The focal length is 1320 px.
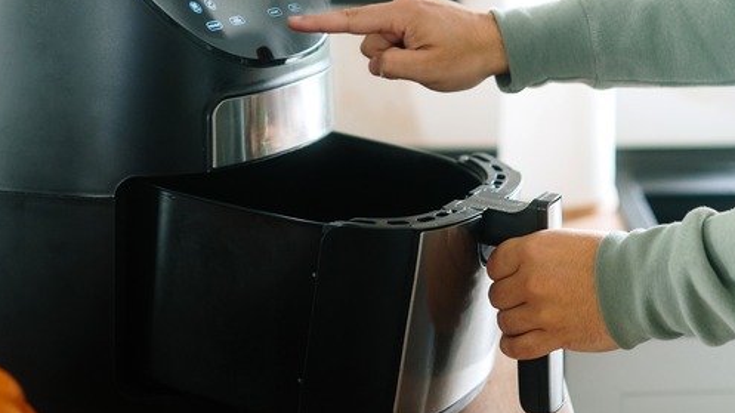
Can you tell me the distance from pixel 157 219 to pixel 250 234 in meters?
0.06

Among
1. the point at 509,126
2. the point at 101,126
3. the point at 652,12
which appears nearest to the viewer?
the point at 101,126

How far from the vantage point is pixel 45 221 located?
2.51 feet

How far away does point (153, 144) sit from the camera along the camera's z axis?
0.75 meters

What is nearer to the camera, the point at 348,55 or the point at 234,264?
the point at 234,264

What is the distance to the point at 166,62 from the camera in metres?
0.74

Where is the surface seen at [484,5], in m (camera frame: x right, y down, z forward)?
(0.14, -0.25, 1.64)

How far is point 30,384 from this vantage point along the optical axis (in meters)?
0.80

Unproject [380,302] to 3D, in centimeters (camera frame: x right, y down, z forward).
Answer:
(1, 5, 75)

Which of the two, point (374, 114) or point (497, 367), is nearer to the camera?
point (497, 367)

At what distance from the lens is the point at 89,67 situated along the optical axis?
2.43 ft

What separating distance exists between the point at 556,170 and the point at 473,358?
0.66 metres

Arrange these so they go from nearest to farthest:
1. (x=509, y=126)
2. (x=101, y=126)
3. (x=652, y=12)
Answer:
1. (x=101, y=126)
2. (x=652, y=12)
3. (x=509, y=126)

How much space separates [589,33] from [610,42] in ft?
0.06

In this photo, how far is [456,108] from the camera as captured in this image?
5.45 ft

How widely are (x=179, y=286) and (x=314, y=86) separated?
162 mm

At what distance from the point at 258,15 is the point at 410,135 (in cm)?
87

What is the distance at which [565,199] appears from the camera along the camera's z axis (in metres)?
1.49

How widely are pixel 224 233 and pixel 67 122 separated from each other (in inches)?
4.3

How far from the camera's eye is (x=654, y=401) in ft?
4.58

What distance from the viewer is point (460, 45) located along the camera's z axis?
0.95m

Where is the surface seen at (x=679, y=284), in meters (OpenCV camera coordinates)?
(0.17, 0.04, 0.71)

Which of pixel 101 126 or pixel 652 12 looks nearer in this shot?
pixel 101 126
